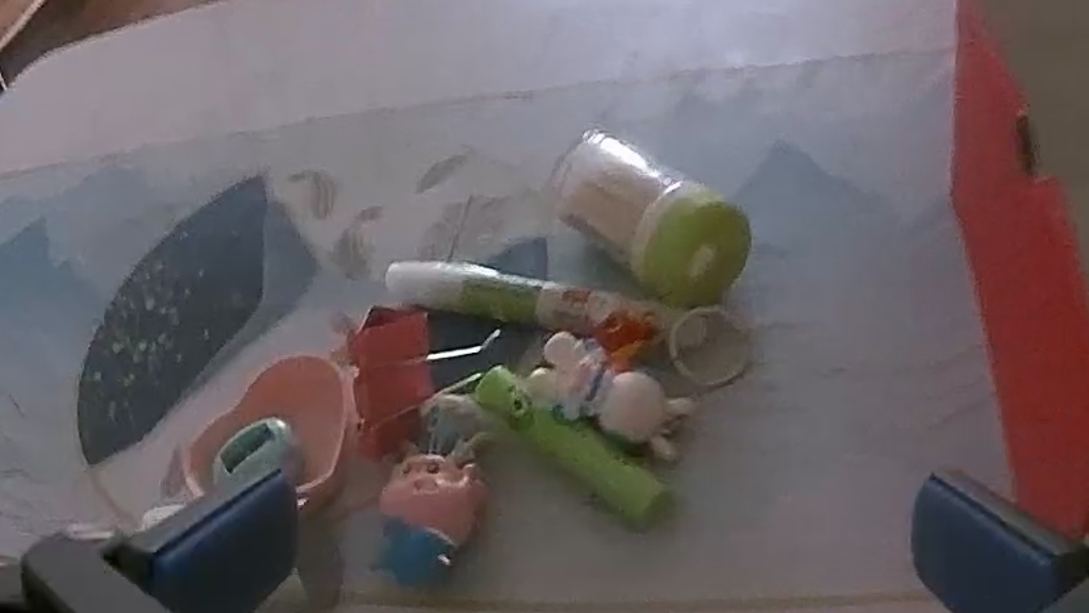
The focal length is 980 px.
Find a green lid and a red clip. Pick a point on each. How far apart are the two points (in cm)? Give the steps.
Green lid: pixel (699, 244), depth ≈ 35.0 cm
Red clip: pixel (391, 372), depth ≈ 33.5 cm
Difference across the image ≈ 11.7 cm
Depth difference = 35.0 - 33.5 = 1.5 cm
Straight-line distance = √(difference across the image² + depth difference²) = √(11.7² + 1.5²) = 11.8 cm
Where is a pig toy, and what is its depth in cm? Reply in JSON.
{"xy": [426, 497], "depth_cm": 30.2}
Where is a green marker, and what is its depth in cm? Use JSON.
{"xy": [576, 445], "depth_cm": 31.9}
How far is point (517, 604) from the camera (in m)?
0.300
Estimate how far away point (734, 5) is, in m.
0.522
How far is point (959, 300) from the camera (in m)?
0.349
